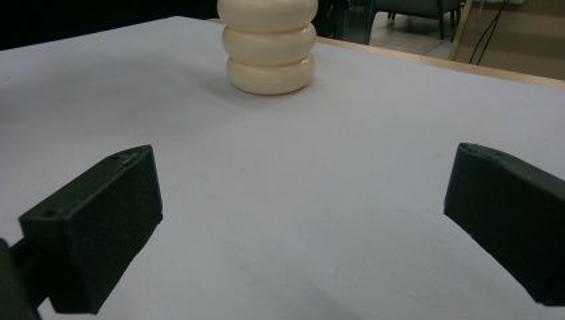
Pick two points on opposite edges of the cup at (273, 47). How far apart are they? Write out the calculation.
Real size ≈ 9.3 cm
Edge pixels: (224, 47), (312, 47)
Size in pixels = 312 - 224 = 88 px
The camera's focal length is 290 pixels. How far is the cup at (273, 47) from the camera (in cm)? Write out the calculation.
Distance from the camera = focal length * real size / size in pixels = 290 * 9.3 / 88 = 30.6 cm
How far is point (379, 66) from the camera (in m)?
0.386
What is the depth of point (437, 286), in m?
0.141
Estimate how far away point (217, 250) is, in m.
0.163
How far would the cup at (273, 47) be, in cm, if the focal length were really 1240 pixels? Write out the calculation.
Distance from the camera = focal length * real size / size in pixels = 1240 * 9.3 / 88 = 131.0 cm
